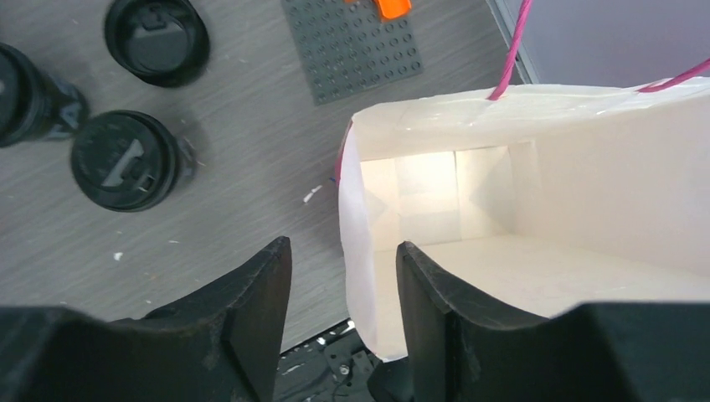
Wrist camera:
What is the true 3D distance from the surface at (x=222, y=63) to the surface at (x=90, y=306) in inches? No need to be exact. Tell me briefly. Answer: Roughly 13 inches in a straight line.
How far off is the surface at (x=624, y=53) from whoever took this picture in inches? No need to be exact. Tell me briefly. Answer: Estimated at 13 inches.
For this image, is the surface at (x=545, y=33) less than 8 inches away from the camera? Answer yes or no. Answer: no
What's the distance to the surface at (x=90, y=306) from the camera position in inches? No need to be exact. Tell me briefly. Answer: Around 16 inches.
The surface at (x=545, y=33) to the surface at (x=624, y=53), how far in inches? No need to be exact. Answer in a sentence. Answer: The distance is about 4 inches.
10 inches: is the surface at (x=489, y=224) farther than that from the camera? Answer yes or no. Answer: yes
